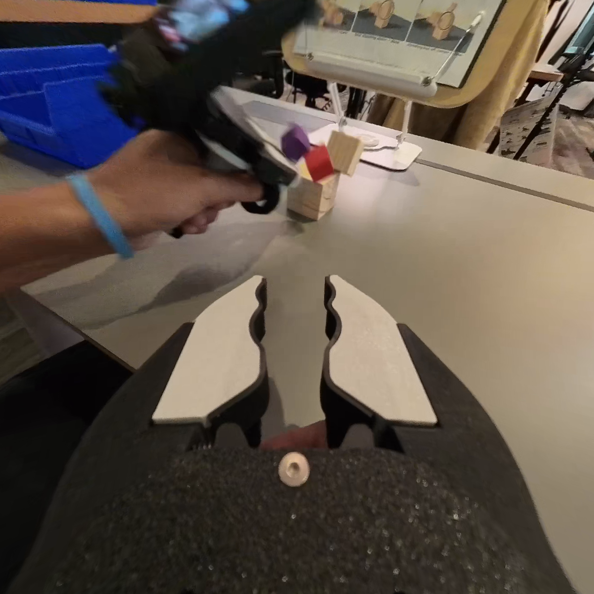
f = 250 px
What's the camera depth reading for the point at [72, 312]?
8.5 inches.
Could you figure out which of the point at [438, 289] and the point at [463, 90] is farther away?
The point at [463, 90].
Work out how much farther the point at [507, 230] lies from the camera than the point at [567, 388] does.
6.2 inches.
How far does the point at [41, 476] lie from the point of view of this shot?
9.1 inches.
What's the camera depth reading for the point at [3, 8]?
18.2 inches.
